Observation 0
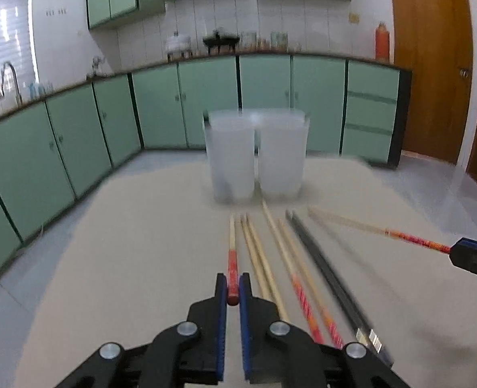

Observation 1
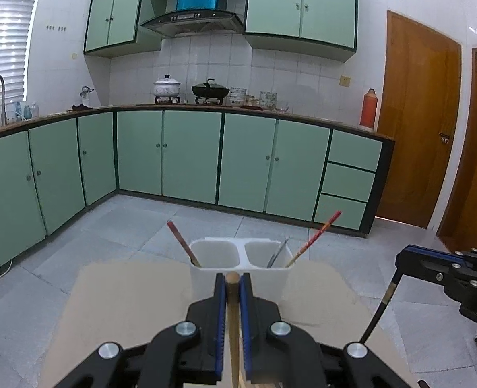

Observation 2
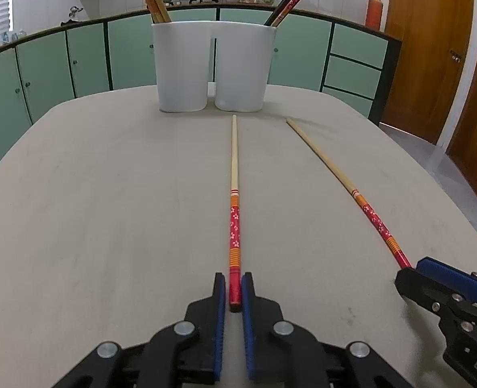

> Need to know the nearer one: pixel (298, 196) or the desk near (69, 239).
the desk near (69, 239)
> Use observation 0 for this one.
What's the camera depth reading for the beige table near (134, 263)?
10.9 inches
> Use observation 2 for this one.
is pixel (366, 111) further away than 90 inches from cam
no
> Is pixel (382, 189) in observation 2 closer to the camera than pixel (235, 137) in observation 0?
yes
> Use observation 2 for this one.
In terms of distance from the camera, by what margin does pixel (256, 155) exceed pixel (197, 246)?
3.4 inches
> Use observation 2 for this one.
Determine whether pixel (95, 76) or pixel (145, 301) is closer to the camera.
pixel (145, 301)
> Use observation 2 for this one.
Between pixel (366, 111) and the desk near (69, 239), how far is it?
71.4 inches
